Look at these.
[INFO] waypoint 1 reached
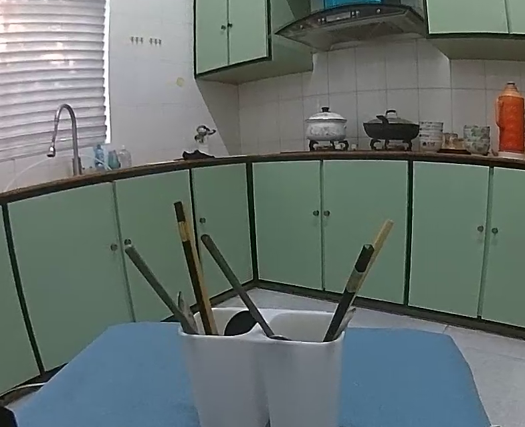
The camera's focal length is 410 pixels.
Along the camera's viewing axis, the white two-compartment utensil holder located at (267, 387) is 0.3 meters out.
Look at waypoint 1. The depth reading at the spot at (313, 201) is 2.1 meters.
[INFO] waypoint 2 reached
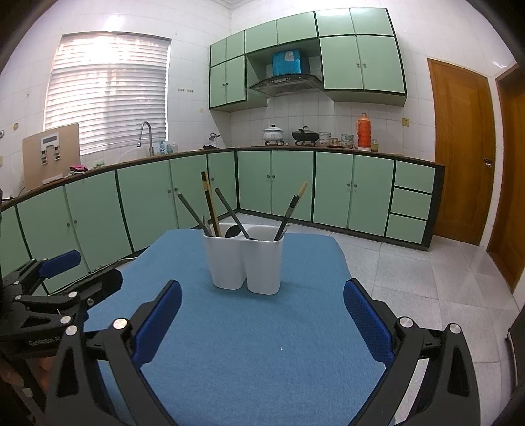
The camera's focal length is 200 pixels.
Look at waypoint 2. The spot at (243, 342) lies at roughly 0.3 meters from the camera.
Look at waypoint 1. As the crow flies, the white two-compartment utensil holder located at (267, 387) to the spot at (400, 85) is 2.3 meters.
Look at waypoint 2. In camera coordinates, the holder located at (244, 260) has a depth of 0.4 meters.
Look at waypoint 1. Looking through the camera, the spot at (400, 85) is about 2.3 meters away.
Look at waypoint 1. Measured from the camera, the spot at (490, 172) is 1.5 meters away.
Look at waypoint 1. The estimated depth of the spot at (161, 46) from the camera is 2.5 meters.
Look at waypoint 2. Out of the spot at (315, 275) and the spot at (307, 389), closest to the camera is the spot at (307, 389).
